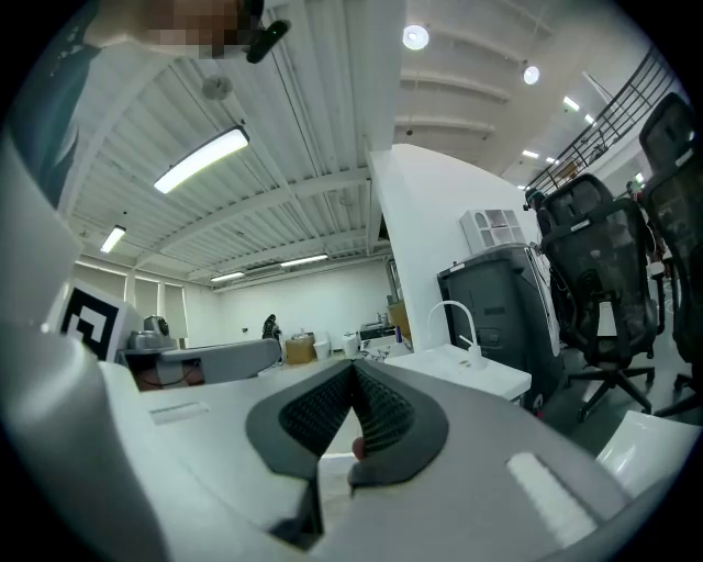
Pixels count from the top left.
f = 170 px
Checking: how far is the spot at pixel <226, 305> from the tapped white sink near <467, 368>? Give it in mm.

approximately 6384 mm

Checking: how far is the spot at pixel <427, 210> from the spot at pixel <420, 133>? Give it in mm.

approximately 3894 mm

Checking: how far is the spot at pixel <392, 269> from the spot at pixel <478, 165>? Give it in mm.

approximately 4921 mm

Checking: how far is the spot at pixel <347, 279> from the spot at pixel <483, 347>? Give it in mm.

approximately 4075 mm

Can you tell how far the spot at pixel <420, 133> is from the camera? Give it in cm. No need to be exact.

approximately 382 cm

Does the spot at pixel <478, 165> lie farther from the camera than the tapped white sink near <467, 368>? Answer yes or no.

yes

